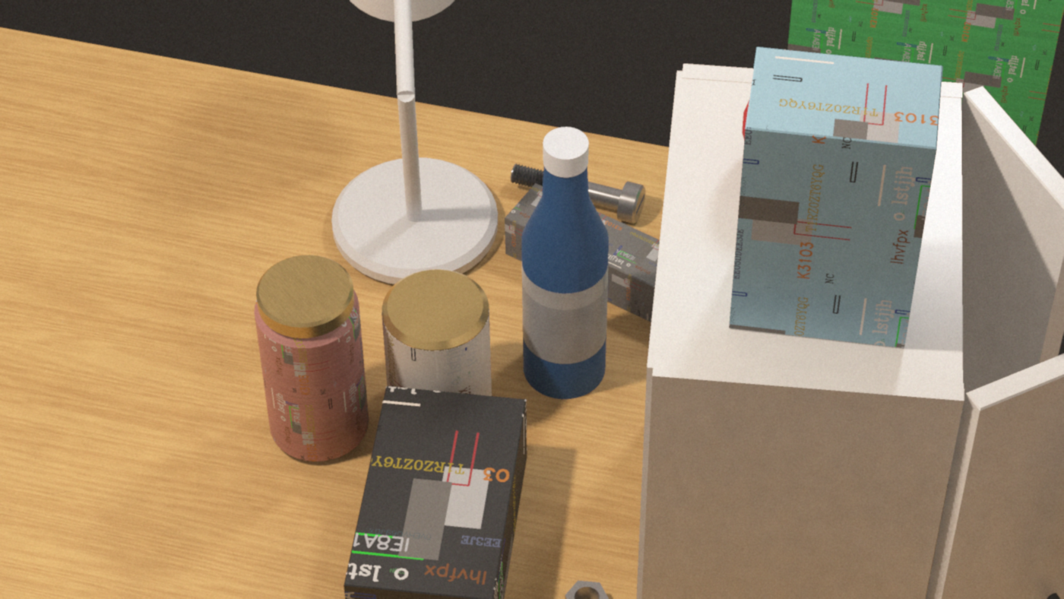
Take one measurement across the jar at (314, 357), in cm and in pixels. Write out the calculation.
Actual size ≈ 6.9 cm
Endpoints: (261, 362), (362, 353)
Apparent size = √((362 - 261)² + (362 - 353)²) = 101 px
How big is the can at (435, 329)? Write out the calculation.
Actual size ≈ 8.4 cm
Endpoints: (434, 269), (437, 390)
Apparent size = √((437 - 434)² + (390 - 269)²) = 121 px
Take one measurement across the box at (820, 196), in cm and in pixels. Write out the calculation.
Actual size ≈ 9.8 cm
Endpoints: (740, 188), (927, 207)
Apparent size = √((927 - 740)² + (207 - 188)²) = 188 px
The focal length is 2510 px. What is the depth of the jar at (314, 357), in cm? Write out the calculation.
Distance = focal length · actual size / apparent size = 2510 · 6.9 / 101 = 171.5 cm
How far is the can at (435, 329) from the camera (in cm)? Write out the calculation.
Distance = focal length · actual size / apparent size = 2510 · 8.4 / 121 = 174.2 cm
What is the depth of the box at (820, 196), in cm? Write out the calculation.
Distance = focal length · actual size / apparent size = 2510 · 9.8 / 188 = 130.8 cm
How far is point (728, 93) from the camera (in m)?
1.54
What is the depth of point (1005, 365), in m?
1.61
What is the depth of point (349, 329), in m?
1.69
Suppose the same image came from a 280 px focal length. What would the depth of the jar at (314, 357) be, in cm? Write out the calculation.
Distance = focal length · actual size / apparent size = 280 · 6.9 / 101 = 19.1 cm
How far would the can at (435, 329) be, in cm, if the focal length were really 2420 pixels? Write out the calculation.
Distance = focal length · actual size / apparent size = 2420 · 8.4 / 121 = 168.0 cm
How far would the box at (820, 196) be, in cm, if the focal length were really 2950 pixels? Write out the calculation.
Distance = focal length · actual size / apparent size = 2950 · 9.8 / 188 = 153.8 cm
